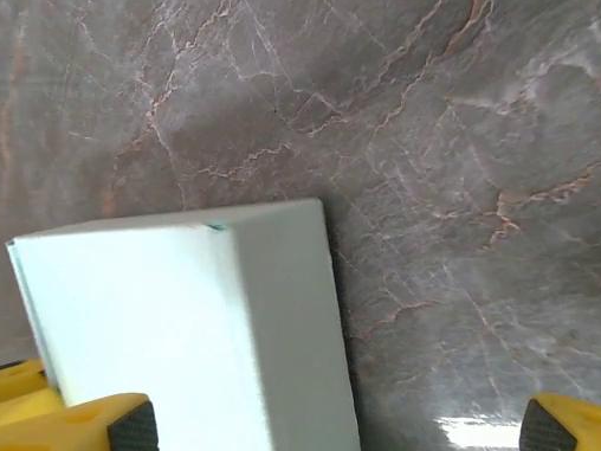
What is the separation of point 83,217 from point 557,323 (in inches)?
9.24

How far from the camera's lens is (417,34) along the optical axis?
0.399 ft

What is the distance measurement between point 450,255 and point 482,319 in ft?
0.066

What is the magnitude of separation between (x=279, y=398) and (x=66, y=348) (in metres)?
0.119

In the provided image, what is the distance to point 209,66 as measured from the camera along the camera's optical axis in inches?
6.80

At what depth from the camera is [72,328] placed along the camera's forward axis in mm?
195

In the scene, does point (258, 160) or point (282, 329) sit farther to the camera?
point (258, 160)

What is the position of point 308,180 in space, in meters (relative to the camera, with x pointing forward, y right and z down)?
(0.155, 0.003, -0.015)

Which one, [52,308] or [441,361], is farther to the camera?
[52,308]

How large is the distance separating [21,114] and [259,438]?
24.0cm

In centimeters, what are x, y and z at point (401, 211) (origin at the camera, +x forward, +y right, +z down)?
(13.5, 3.0, -0.4)

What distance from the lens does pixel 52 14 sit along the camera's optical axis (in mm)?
232

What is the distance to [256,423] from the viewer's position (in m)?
0.131

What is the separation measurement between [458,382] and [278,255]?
0.066 meters

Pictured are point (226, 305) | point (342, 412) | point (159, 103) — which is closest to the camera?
point (226, 305)

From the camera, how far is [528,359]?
12.0 cm

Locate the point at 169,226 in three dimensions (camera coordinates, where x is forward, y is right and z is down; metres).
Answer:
(0.137, -0.038, 0.000)

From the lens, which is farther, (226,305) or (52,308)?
(52,308)

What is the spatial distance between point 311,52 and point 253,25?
26 mm

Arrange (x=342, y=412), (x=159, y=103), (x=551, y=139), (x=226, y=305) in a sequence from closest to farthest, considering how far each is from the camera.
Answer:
(x=551, y=139)
(x=226, y=305)
(x=342, y=412)
(x=159, y=103)

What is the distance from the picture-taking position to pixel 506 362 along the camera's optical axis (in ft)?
0.405

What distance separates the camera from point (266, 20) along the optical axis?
0.499 feet

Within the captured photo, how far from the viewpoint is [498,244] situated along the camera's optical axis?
0.119 meters
